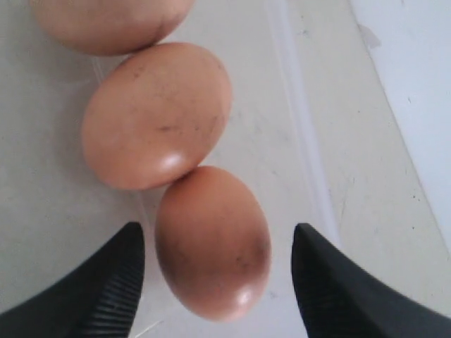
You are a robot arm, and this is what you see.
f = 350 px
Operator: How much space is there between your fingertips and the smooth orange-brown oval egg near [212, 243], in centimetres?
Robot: 1.4
